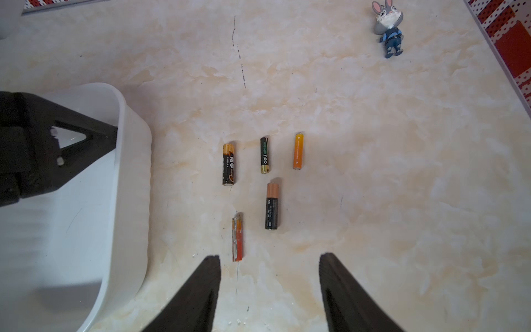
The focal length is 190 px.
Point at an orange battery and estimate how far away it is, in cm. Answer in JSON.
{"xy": [299, 137], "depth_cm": 23.8}
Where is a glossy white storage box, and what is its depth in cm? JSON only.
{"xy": [74, 232], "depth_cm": 23.6}
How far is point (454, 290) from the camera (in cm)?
18.3
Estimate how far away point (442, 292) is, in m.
0.184
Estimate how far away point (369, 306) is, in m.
0.065
